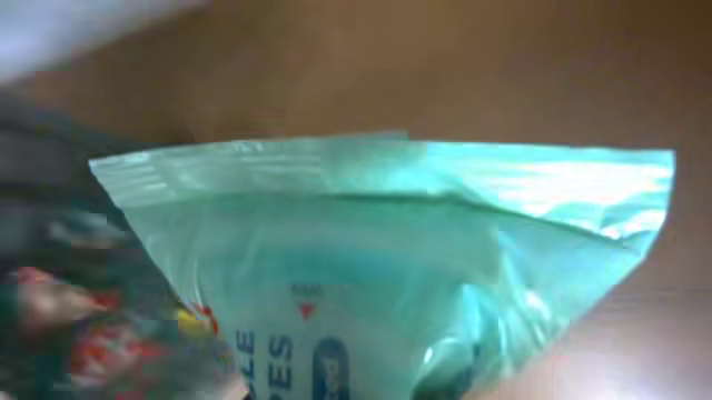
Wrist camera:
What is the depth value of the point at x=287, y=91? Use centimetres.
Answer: Around 40.1 centimetres.
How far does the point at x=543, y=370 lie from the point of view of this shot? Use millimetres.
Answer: Around 321 millimetres.
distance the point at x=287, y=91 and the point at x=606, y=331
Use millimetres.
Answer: Around 387 millimetres.
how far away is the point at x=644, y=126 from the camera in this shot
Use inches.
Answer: Around 12.4 inches.
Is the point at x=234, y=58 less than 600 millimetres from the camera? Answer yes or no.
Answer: Yes.
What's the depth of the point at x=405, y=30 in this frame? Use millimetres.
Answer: Around 372 millimetres.
